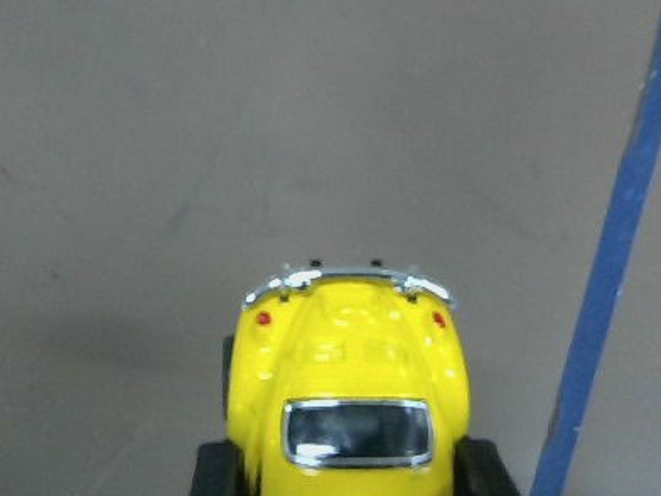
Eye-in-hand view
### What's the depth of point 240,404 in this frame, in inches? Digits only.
6

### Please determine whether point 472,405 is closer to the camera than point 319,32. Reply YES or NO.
NO

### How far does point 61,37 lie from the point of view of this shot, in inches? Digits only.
8

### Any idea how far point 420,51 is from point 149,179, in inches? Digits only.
3

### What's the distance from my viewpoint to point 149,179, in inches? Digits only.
8

